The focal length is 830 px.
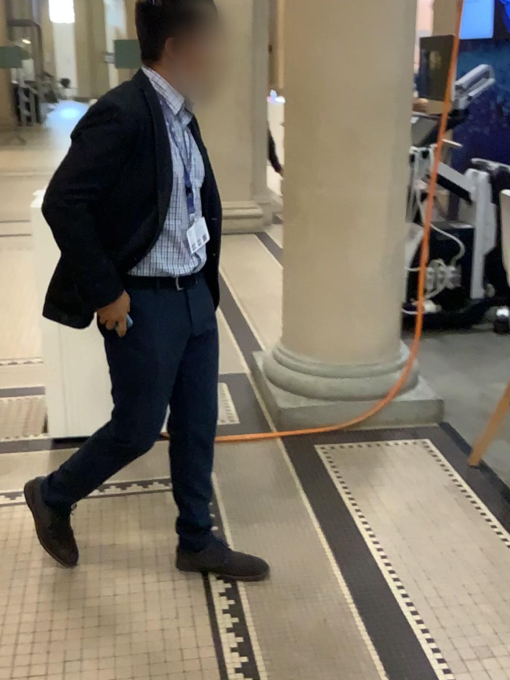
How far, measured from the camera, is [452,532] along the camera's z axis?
282 centimetres

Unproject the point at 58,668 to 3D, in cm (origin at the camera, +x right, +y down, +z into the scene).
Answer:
(-51, 86, 221)

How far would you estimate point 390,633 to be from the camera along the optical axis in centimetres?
234

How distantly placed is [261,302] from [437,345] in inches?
41.1

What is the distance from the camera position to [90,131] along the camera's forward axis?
2.04 meters

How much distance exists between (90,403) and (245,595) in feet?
3.50

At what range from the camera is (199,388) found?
96.9 inches

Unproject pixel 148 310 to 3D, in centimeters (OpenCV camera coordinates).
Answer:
(-29, -8, 227)

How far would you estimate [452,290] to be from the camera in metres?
4.76

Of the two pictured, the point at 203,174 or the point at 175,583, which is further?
the point at 175,583

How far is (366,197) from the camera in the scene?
3.39 meters

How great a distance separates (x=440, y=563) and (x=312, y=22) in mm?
2029

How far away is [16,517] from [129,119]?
1.52 m

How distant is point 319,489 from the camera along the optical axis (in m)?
3.11

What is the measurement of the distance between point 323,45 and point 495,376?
1.84 m

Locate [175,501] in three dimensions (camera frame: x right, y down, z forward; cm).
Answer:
(-24, 49, 258)

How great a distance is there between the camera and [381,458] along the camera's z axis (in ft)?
11.0

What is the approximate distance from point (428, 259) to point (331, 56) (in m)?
1.77

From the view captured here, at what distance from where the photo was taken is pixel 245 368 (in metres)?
3.97
